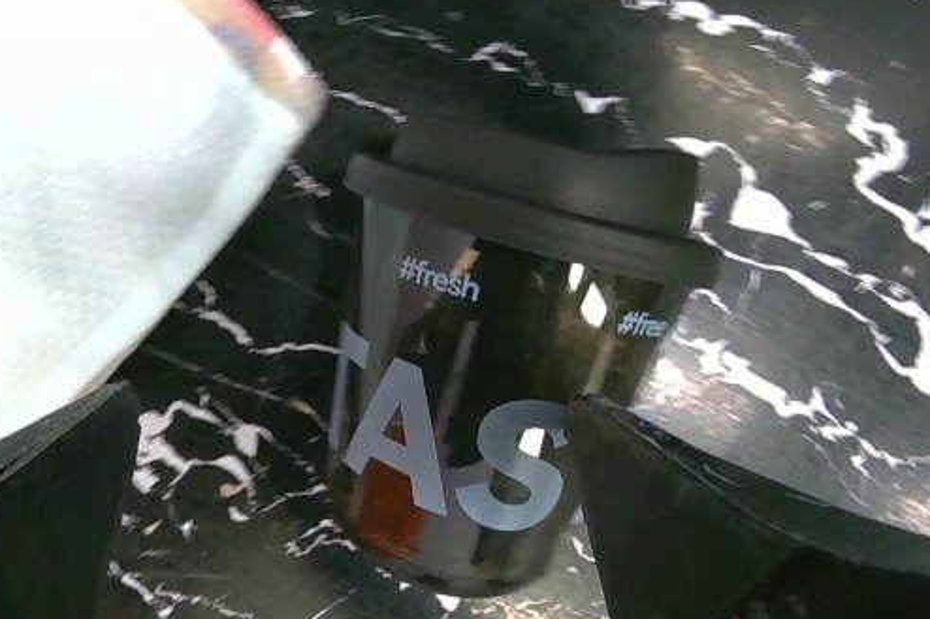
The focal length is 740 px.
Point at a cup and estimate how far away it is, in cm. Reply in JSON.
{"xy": [524, 271], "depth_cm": 14.5}
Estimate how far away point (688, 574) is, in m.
0.097
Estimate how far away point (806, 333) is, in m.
0.230
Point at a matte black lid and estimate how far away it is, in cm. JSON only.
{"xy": [599, 209], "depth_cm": 14.4}
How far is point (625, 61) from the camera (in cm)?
22.2
